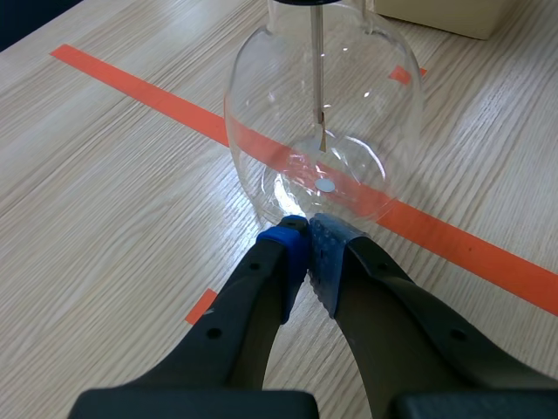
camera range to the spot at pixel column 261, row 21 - 314 mm
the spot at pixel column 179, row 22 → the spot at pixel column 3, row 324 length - 296 mm
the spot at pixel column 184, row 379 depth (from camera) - 66 mm
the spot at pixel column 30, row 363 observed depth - 176 mm
